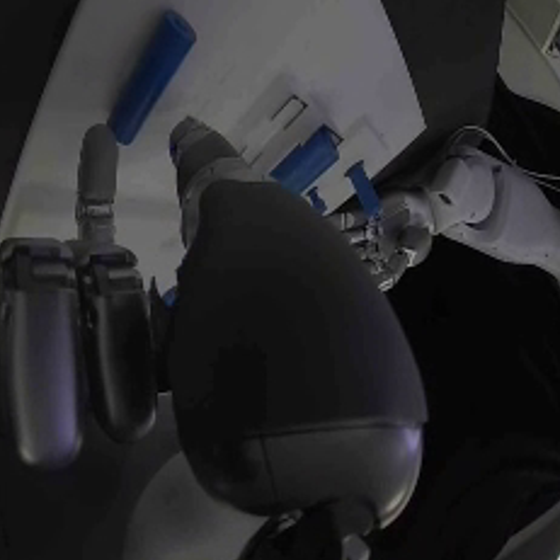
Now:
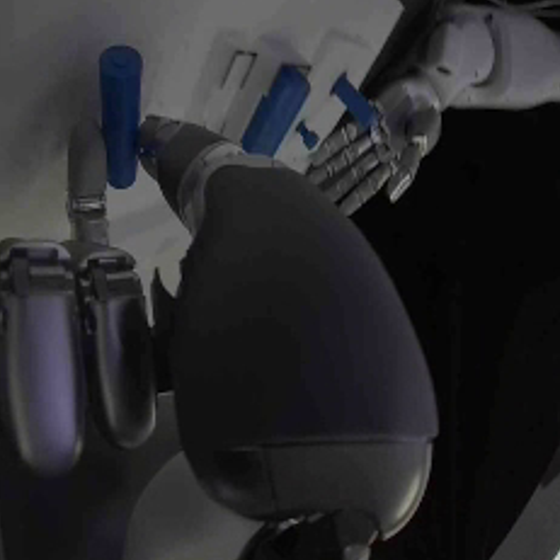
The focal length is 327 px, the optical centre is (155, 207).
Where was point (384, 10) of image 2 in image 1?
[409, 122]
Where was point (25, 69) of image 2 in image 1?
[129, 16]
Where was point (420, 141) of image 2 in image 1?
[409, 253]
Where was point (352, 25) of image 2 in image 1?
[381, 122]
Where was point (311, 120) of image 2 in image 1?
[323, 189]
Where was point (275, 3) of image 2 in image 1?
[329, 71]
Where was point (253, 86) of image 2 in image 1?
[294, 132]
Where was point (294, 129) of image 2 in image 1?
[309, 190]
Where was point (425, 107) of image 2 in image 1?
[420, 226]
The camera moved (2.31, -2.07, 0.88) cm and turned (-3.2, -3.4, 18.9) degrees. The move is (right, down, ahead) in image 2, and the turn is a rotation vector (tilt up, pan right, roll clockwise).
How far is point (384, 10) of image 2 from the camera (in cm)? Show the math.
Match in image 1: (409, 122)
Lens distortion: too large to triangulate
Depth ≈ 24.8 cm
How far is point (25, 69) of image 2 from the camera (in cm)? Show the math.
Match in image 1: (129, 16)
Lens distortion: too large to triangulate
Depth ≈ 10.7 cm
